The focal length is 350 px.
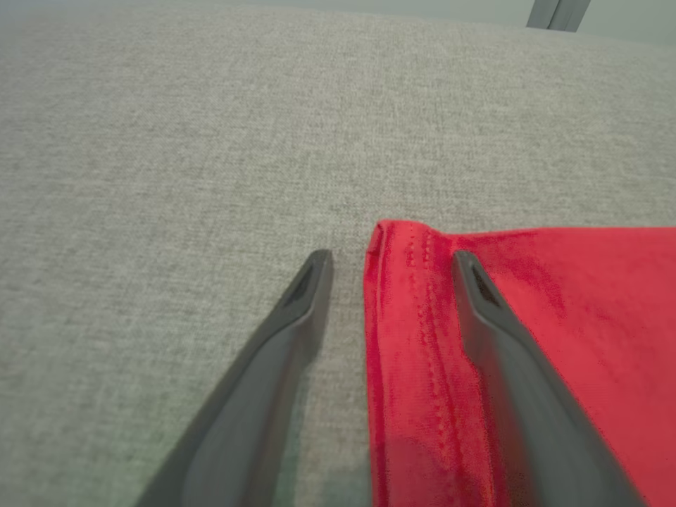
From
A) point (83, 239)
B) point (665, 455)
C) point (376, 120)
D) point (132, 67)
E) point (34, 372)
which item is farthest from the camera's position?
point (132, 67)

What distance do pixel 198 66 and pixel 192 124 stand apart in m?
0.046

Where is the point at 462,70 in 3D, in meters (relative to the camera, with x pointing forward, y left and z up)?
(0.154, -0.059, 0.088)

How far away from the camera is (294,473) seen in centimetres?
7.5

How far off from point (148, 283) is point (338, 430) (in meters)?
0.065

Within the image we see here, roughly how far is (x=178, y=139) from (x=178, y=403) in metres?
0.094

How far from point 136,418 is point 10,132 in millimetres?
135

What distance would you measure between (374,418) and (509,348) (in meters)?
0.034

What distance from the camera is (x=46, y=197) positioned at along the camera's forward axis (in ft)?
0.402

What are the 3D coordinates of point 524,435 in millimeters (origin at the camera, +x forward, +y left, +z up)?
(58, -33, -33)

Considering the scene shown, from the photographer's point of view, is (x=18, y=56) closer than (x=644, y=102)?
No

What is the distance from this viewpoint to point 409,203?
0.361 ft

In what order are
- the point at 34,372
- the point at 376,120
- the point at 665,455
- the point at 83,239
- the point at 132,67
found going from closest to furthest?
the point at 665,455 → the point at 34,372 → the point at 83,239 → the point at 376,120 → the point at 132,67

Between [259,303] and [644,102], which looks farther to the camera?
[644,102]

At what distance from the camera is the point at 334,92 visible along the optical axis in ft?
0.478

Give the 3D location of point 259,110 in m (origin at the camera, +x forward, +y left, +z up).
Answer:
(0.141, 0.031, 0.058)

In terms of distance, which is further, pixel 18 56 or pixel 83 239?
pixel 18 56

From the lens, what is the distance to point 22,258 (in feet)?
0.360

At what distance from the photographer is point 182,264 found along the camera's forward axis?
10.4 cm

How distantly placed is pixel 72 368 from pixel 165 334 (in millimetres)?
22

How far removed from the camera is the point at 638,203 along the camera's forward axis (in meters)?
0.105

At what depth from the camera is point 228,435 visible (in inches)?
2.47

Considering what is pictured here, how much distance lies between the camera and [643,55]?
0.165 m
